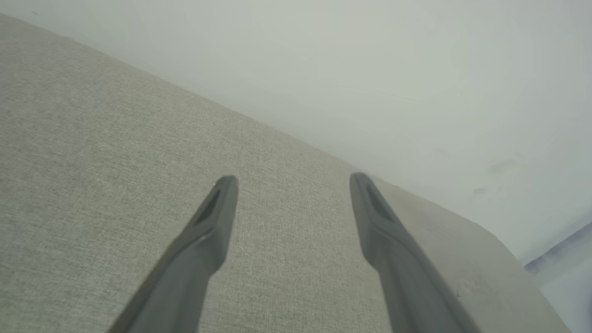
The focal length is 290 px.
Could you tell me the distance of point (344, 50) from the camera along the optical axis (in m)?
0.569

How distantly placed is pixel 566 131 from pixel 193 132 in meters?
0.924

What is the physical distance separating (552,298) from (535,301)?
0.756 metres

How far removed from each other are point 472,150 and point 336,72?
43.2 cm

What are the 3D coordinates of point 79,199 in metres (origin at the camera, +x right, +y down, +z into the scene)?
(-0.158, 0.024, 0.209)

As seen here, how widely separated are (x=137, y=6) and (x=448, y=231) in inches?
27.25

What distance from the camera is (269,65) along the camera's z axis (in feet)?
1.904

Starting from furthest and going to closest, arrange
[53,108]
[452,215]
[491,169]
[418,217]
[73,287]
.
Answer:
[491,169], [452,215], [418,217], [53,108], [73,287]

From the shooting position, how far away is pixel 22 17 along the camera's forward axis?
20.05 inches

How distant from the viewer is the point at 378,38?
21.96 inches

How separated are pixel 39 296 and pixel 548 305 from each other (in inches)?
28.59

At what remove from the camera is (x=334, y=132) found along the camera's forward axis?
0.674 m

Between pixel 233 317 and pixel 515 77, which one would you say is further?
pixel 515 77

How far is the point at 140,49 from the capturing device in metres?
0.553

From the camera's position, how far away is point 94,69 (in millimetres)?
343

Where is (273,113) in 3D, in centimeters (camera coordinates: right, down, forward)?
(-5.3, -12.0, 64.1)

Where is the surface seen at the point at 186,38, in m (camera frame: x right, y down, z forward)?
(-0.212, -0.247, 0.545)

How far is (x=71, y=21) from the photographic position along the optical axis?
519 millimetres

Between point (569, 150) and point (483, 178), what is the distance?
9.82 inches

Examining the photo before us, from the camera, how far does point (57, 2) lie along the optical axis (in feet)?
1.641

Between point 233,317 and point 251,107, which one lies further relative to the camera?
point 251,107

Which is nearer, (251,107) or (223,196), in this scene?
(223,196)

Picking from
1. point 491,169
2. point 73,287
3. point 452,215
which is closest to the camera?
point 73,287
